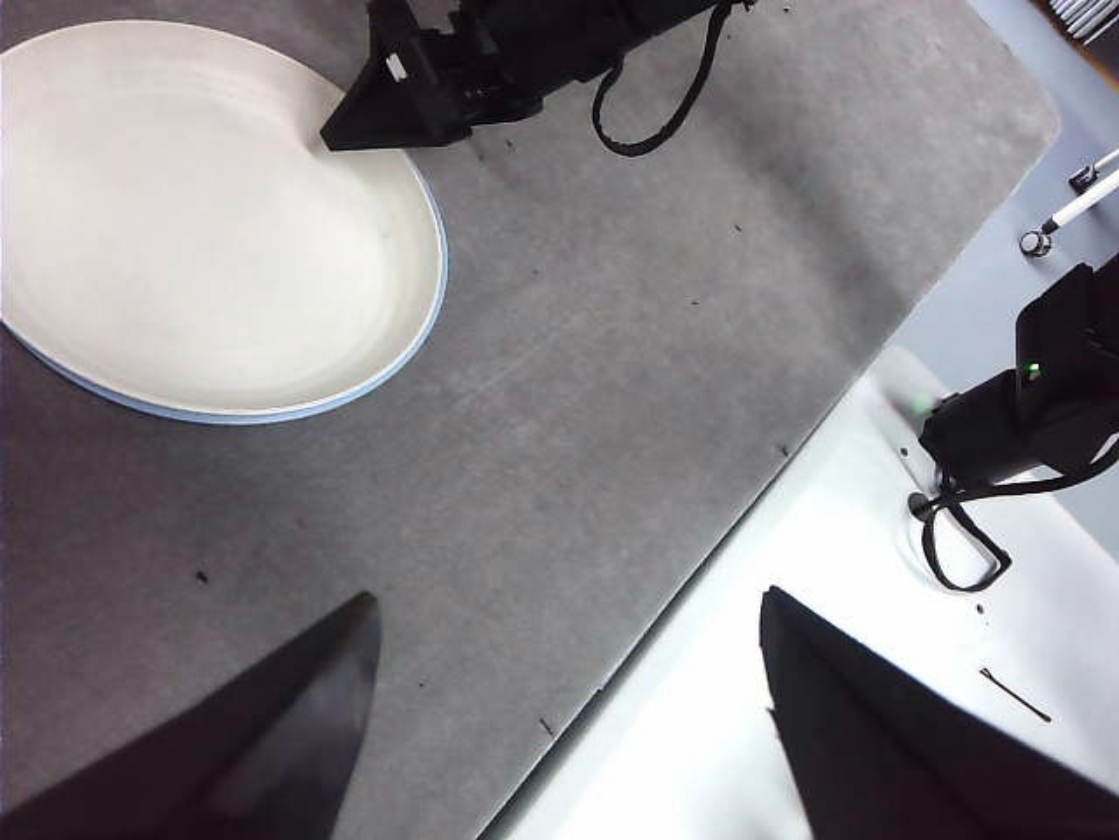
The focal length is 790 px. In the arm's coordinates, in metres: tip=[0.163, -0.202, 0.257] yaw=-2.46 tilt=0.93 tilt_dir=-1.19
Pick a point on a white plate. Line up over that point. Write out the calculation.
White plate: pixel (212, 270)
Spot straight below the gripper: (356, 770)
Offset right in the picture ~ -0.094 m
Offset up in the picture ~ 0.204 m
Picture right, in the arm's axes = (cos(yaw), sin(yaw)) = (cos(-2.46), sin(-2.46)) = (-0.777, -0.630)
Picture up, in the arm's axes = (-sin(yaw), cos(yaw)) = (0.630, -0.777)
Move = offset right * picture right + offset up * picture up = -0.094 * (-0.777, -0.630) + 0.204 * (0.630, -0.777) = (0.202, -0.099) m
Goal = tip + move = (0.163, -0.202) + (0.202, -0.099) = (0.365, -0.301) m
Distance to move = sqrt(0.202**2 + (-0.099)**2) = 0.225 m
Lined up before the move (within 0.02 m)? 0.225 >= 0.02, so no
